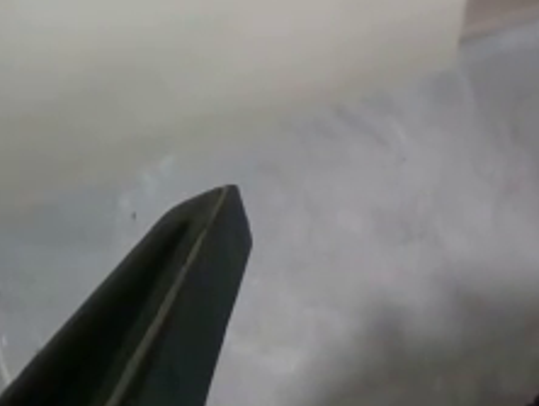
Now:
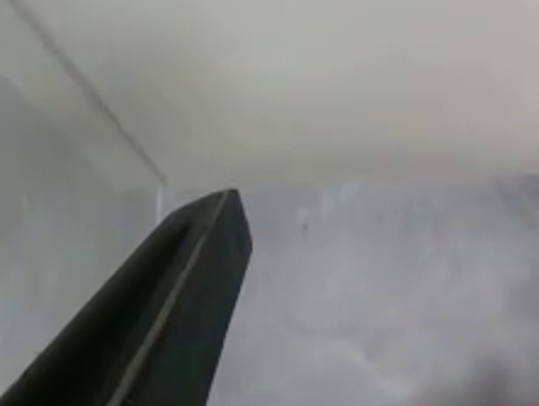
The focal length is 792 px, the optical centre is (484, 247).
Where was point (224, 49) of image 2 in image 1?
out of view
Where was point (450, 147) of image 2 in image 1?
[220, 101]
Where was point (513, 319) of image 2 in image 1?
[389, 252]
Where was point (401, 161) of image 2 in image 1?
[177, 131]
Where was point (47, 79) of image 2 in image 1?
out of view
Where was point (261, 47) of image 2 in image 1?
out of view
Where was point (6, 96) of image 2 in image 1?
out of view
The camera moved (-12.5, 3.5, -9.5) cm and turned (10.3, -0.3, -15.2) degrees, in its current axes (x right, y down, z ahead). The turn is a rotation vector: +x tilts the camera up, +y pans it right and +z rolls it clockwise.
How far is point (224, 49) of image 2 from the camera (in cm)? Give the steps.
Match in image 1: out of view, so can't triangulate
Depth by eye ~ 43.7 cm
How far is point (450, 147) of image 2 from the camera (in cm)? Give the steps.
Match in image 1: (220, 101)
Lens distortion: small
Without the rotation = (220, 101) rotated by (-10.3, 0.3, 15.2) degrees = (259, 182)
Parallax in x = 259 - 450 = -191 px
Pixels from centre = 259 - 484 = -225 px
Depth = (focal length * move right - pixels from centre * move ahead) / parallax = (792 * (-12.5) - (-225) * (-9.5)) / (-191) = (-9900 - 2137.5) / (-191) = -12037.5 / (-191) = 63.0 cm
